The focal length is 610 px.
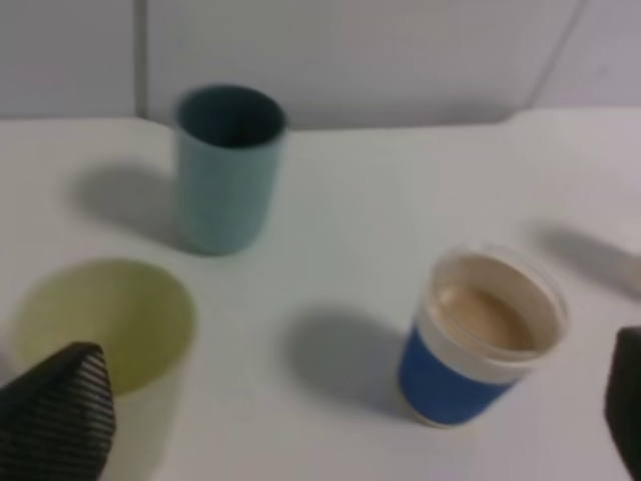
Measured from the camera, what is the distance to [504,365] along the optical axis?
0.335 metres

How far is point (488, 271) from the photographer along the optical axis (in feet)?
1.246

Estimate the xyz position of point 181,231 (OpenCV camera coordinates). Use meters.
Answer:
(-0.117, -0.010, 0.494)

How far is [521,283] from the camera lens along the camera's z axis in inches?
14.67

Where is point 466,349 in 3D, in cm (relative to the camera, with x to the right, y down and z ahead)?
(7.8, 5.8, 33.8)

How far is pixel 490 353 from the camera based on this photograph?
0.334 m

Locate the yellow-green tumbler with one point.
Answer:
(105,321)

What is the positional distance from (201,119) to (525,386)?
30.8cm

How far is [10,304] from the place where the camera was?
0.419 metres

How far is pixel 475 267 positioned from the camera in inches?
14.94

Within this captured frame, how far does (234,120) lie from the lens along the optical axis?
465mm

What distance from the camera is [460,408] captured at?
0.378 meters
